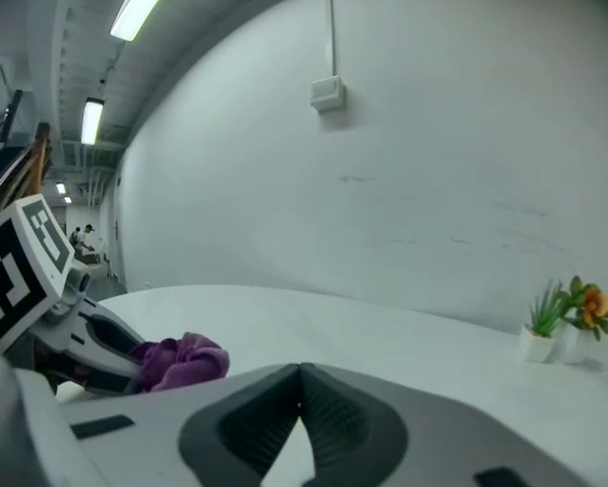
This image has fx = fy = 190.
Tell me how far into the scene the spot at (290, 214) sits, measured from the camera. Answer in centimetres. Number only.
58.2
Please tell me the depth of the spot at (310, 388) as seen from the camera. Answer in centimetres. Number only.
8.2
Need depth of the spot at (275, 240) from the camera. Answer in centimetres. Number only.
61.3
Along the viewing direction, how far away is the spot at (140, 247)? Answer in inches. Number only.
57.7
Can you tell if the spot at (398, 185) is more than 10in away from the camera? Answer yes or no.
yes
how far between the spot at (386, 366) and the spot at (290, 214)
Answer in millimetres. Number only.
477
